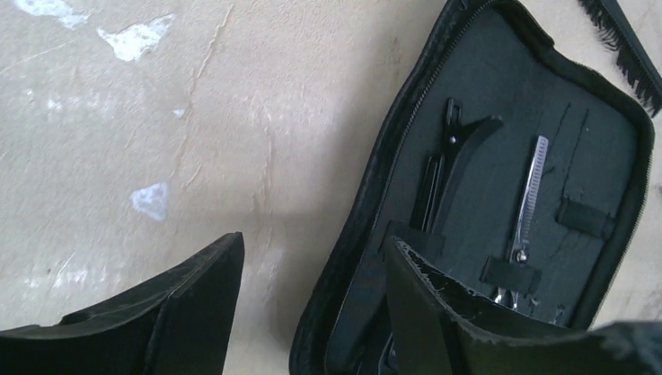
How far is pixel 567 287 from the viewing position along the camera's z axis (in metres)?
0.25

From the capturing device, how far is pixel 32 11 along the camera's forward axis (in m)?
0.15

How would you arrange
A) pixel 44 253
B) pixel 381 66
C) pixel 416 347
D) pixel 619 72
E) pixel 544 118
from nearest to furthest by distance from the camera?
pixel 416 347
pixel 44 253
pixel 381 66
pixel 544 118
pixel 619 72

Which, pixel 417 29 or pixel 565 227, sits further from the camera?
pixel 565 227

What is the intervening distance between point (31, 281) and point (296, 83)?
14.5cm

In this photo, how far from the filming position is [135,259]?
0.18 meters

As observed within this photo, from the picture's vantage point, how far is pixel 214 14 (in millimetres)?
171

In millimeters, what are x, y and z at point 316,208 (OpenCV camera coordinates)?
(-7, 10, 198)

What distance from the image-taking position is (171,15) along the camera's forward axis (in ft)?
0.55

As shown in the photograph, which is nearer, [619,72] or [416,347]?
[416,347]

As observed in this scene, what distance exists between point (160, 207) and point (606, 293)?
0.28 m

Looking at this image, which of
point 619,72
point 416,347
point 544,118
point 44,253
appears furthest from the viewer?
point 619,72

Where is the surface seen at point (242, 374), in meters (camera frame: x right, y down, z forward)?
(-0.045, 0.096, 0.199)

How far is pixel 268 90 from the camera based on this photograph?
0.18 meters

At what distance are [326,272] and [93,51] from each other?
13.8 cm

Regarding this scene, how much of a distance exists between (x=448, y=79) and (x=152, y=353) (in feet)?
0.53

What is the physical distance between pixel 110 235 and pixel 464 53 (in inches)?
7.21

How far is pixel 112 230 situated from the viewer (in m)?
0.17

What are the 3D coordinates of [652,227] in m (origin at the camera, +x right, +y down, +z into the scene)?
(0.232, 0.029, 0.274)

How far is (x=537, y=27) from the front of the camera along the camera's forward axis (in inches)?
7.57

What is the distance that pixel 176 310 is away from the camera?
8.3 cm

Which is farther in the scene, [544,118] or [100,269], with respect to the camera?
[544,118]

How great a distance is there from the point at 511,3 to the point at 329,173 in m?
0.12
